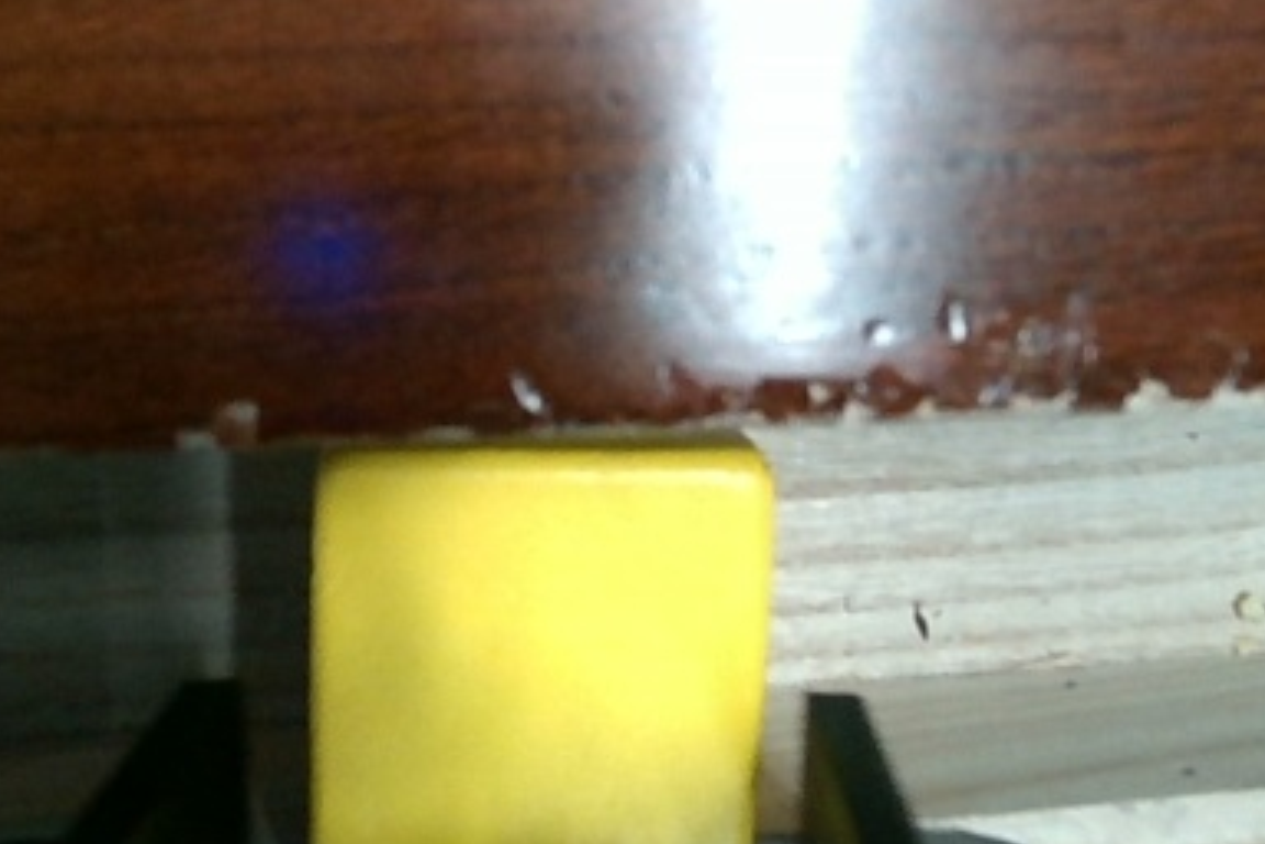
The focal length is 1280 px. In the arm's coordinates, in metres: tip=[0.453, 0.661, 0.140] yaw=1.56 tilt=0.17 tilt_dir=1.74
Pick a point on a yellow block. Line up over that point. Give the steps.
Yellow block: pixel (535, 611)
Going straight down, the gripper lands at: (530, 749)
Offset right in the picture ≈ -0.001 m
Offset up in the picture ≈ 0.027 m
Picture right, in the arm's axes = (cos(yaw), sin(yaw)) = (cos(1.56), sin(1.56)) = (0.011, 1.000)
Picture up, in the arm's axes = (-sin(yaw), cos(yaw)) = (-1.000, 0.011)
Move = offset right · picture right + offset up · picture up = -0.001 · (0.011, 1.000) + 0.027 · (-1.000, 0.011) = (-0.027, -0.001) m
Target = tip + move = (0.453, 0.661) + (-0.027, -0.001) = (0.426, 0.660) m
Distance to move = √((-0.027)² + (-0.001)²) = 0.027 m
Lined up before moving (within 0.02 m)? 0.027 ≥ 0.02, so no
